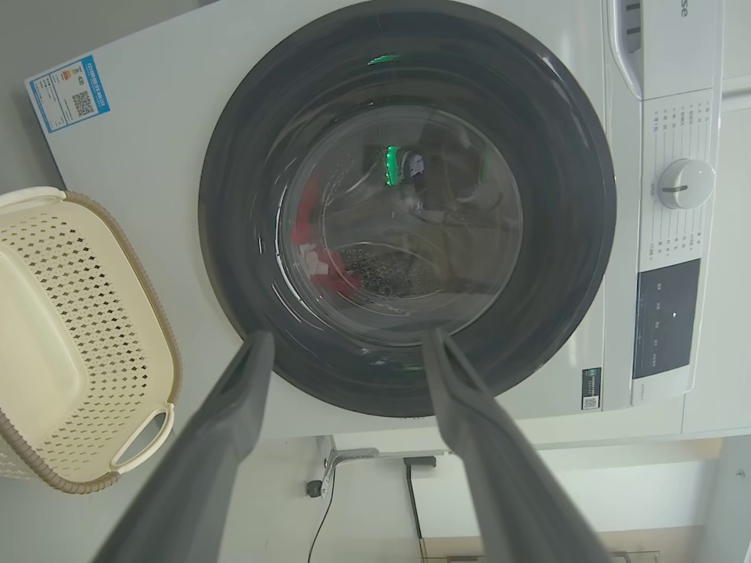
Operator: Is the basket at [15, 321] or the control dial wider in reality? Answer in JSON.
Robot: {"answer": "basket"}
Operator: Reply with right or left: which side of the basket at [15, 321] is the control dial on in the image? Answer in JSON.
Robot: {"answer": "right"}
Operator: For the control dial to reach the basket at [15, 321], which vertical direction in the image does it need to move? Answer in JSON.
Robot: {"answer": "down"}
